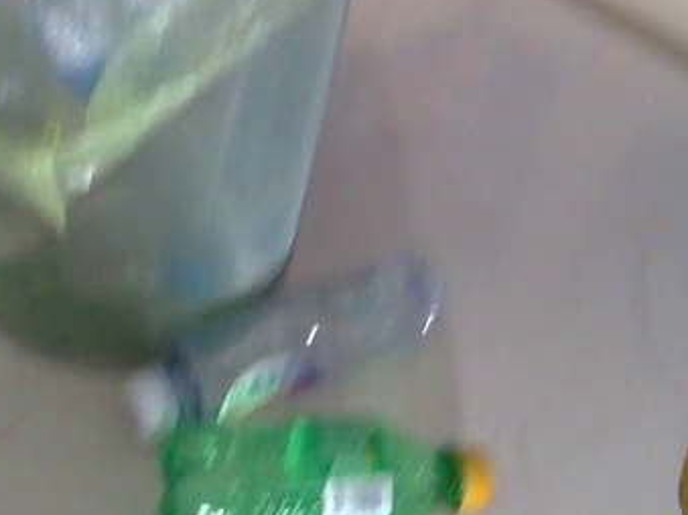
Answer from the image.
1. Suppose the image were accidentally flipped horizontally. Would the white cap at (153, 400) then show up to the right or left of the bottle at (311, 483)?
right
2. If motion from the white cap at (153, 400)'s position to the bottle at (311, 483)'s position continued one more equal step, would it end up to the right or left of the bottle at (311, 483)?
right
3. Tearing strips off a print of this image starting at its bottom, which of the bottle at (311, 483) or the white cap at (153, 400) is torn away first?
the bottle
